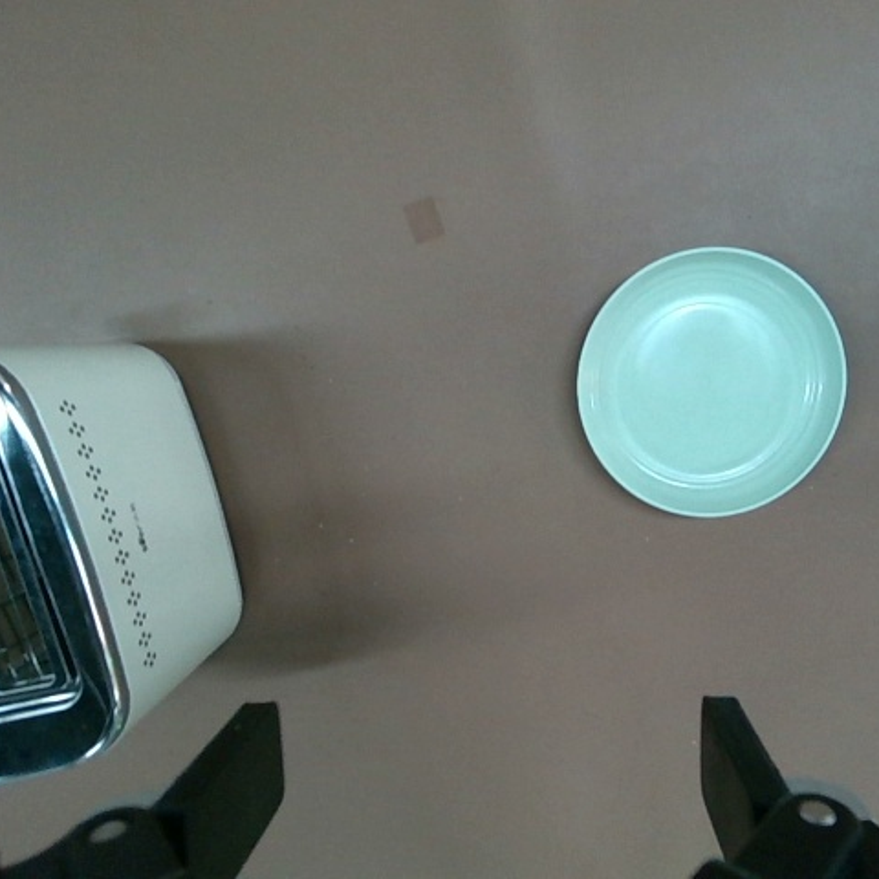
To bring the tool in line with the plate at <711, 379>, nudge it right.
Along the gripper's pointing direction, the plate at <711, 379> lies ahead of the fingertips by 39 centimeters.
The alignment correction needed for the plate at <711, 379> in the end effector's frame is 14 centimeters to the right and 8 centimeters up.
